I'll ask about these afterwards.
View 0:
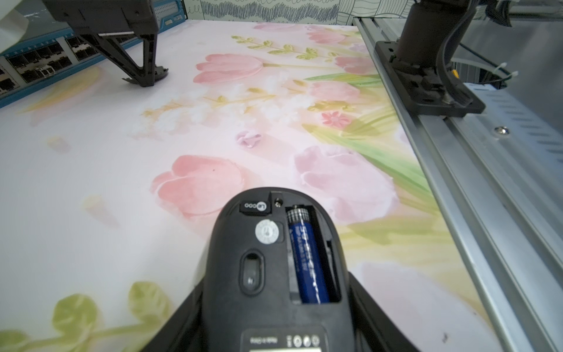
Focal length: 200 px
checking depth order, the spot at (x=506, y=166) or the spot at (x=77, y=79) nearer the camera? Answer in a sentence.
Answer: From the camera's viewpoint, the closer of the spot at (x=506, y=166) and the spot at (x=77, y=79) is the spot at (x=506, y=166).
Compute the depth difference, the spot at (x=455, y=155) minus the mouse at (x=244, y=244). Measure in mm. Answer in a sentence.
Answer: The depth of the spot at (x=455, y=155) exceeds that of the mouse at (x=244, y=244) by 88mm.
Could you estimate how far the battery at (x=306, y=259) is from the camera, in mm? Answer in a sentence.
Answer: Along the camera's viewing axis, the battery at (x=306, y=259) is 75mm out.
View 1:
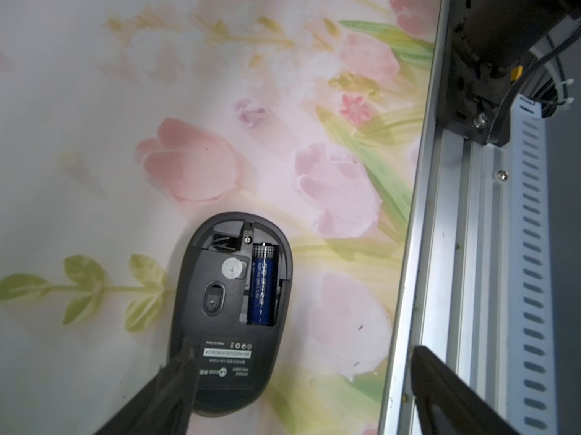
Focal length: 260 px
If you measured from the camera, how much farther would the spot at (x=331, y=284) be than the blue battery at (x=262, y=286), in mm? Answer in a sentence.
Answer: The camera's distance to the spot at (x=331, y=284) is greater than its distance to the blue battery at (x=262, y=286) by 31mm.
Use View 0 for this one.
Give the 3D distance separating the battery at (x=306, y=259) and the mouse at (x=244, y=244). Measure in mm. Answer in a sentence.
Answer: The distance separating the battery at (x=306, y=259) and the mouse at (x=244, y=244) is roughly 24mm.
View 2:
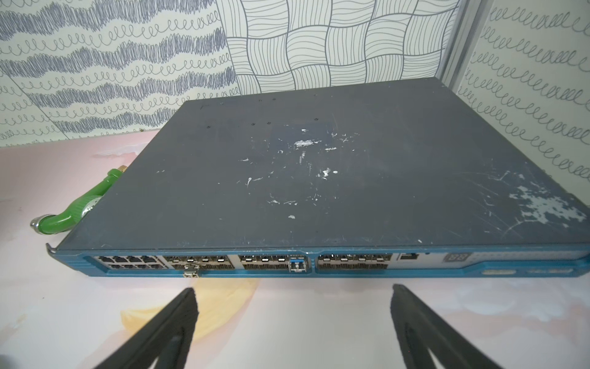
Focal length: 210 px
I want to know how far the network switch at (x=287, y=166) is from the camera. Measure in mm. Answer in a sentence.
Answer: The distance from the camera to the network switch at (x=287, y=166) is 234mm.
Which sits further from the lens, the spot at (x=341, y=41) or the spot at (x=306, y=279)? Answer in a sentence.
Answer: Looking at the spot at (x=306, y=279) and the spot at (x=341, y=41), the one further back is the spot at (x=341, y=41).
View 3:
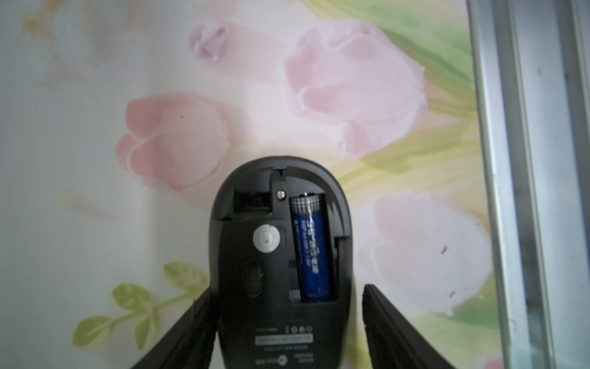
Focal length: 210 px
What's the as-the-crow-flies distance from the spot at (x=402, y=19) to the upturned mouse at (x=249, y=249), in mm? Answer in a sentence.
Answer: Between the spot at (x=402, y=19) and the upturned mouse at (x=249, y=249), the distance is 135mm.
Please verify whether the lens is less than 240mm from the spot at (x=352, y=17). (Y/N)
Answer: Y
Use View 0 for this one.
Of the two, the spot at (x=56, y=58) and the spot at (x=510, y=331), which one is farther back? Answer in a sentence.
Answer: Looking at the spot at (x=56, y=58) and the spot at (x=510, y=331), the one further back is the spot at (x=56, y=58).
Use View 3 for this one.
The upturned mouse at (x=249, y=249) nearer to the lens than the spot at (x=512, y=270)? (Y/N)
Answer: Y
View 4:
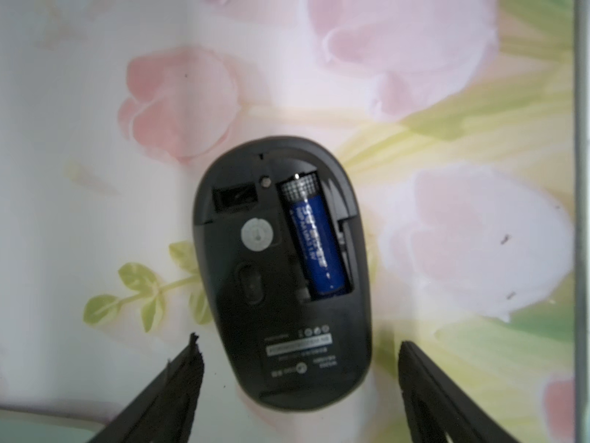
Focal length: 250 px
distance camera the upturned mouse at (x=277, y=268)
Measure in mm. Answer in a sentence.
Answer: In this image, the depth of the upturned mouse at (x=277, y=268) is roughly 83mm.
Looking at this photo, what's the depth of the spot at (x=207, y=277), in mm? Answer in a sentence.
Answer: Judging by eye, the spot at (x=207, y=277) is 87mm from the camera.
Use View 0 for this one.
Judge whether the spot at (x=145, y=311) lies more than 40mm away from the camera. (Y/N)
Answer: Y
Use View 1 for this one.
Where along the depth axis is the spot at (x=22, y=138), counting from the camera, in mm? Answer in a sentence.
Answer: From where the picture was taken, the spot at (x=22, y=138) is about 165mm away.
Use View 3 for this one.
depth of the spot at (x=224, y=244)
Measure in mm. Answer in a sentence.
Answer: The depth of the spot at (x=224, y=244) is 79mm.
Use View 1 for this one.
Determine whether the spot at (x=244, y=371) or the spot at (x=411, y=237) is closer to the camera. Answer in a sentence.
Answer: Comparing how far the spot at (x=244, y=371) and the spot at (x=411, y=237) are from the camera, the nearer is the spot at (x=244, y=371).
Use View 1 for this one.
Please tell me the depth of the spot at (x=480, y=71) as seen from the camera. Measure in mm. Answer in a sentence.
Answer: Looking through the camera, the spot at (x=480, y=71) is about 230mm away.
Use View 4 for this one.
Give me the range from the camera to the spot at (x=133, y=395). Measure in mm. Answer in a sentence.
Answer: Looking through the camera, the spot at (x=133, y=395) is about 135mm away.
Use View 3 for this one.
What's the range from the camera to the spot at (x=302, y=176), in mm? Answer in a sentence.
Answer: The spot at (x=302, y=176) is at a depth of 80mm.
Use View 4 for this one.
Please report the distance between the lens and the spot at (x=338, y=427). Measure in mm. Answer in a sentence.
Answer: The camera is separated from the spot at (x=338, y=427) by 112mm.
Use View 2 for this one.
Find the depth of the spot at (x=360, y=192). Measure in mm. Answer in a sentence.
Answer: The range from the camera to the spot at (x=360, y=192) is 198mm.
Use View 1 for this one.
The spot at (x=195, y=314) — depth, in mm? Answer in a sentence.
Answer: The picture puts the spot at (x=195, y=314) at a depth of 129mm.
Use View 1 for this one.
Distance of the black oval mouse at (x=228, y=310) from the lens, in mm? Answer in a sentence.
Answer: From where the picture was taken, the black oval mouse at (x=228, y=310) is about 134mm away.
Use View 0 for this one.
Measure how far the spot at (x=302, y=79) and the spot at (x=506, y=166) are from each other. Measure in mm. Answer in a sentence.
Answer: The distance of the spot at (x=302, y=79) from the spot at (x=506, y=166) is about 209mm.
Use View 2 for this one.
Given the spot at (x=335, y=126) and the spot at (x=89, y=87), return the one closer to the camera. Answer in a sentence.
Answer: Of the spot at (x=335, y=126) and the spot at (x=89, y=87), the camera is closer to the spot at (x=335, y=126).
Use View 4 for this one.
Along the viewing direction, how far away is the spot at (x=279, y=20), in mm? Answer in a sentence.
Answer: The distance between the lens and the spot at (x=279, y=20) is 109mm.
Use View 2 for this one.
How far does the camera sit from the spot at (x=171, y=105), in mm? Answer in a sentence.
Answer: From where the picture was taken, the spot at (x=171, y=105) is about 420mm away.
